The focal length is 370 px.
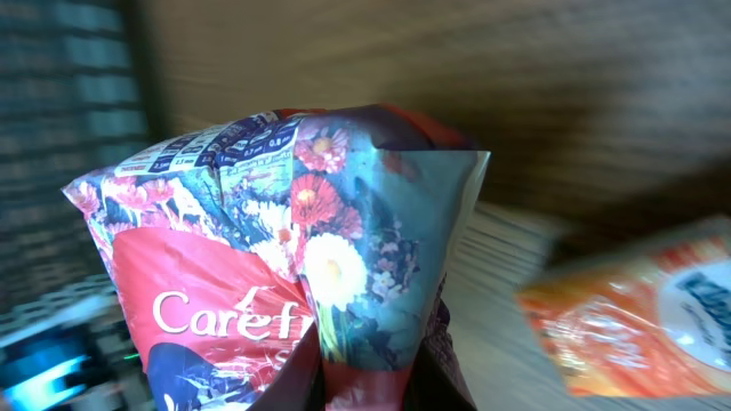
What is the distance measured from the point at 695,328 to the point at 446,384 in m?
0.104

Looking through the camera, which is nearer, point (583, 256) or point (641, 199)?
point (641, 199)

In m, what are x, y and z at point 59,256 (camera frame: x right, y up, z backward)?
(-0.320, -0.055, -0.388)

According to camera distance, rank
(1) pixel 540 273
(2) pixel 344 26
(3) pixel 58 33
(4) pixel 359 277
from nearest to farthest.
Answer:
(4) pixel 359 277 → (1) pixel 540 273 → (2) pixel 344 26 → (3) pixel 58 33

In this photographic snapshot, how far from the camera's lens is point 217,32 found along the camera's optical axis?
0.331 meters

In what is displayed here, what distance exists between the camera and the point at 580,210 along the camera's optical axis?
15.6cm

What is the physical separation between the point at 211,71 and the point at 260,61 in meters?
0.096

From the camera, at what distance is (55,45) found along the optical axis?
0.359m

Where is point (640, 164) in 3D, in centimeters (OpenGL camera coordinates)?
(10.3, 1.5, -13.6)

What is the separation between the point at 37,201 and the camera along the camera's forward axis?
0.367m

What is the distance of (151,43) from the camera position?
42.8cm

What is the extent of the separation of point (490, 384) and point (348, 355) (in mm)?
185

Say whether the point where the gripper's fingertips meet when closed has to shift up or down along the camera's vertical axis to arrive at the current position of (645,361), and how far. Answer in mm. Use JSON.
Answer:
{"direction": "down", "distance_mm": 20}

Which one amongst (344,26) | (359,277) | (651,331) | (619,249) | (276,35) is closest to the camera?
(359,277)

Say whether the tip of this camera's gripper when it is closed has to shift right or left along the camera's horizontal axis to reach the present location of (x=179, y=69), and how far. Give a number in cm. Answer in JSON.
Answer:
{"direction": "left", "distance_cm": 20.6}

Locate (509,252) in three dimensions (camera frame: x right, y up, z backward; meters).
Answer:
(0.074, -0.024, -0.185)

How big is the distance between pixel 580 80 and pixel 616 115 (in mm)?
19

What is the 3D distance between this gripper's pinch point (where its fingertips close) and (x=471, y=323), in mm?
141

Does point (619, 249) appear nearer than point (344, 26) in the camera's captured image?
Yes

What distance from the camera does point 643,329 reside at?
12.4 centimetres

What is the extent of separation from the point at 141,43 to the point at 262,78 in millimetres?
222

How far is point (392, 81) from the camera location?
0.208 metres

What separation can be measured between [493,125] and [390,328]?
0.133m

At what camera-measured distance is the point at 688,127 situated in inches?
4.88

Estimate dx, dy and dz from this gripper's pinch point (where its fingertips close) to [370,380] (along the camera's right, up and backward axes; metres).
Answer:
(0.002, 0.002, 0.027)

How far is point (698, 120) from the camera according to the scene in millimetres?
122
